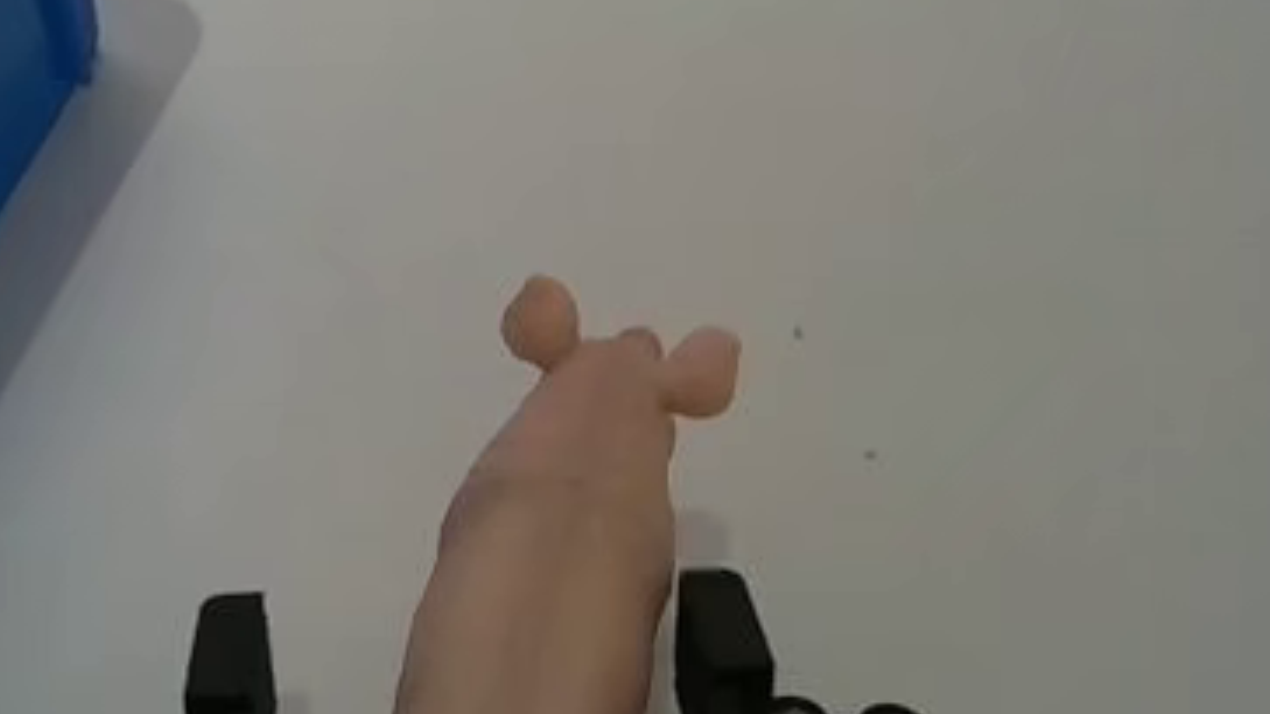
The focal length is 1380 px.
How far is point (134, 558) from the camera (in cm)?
20.4
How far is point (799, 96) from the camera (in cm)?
27.2
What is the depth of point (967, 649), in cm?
19.9
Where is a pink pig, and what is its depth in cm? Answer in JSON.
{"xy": [561, 491], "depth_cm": 16.0}
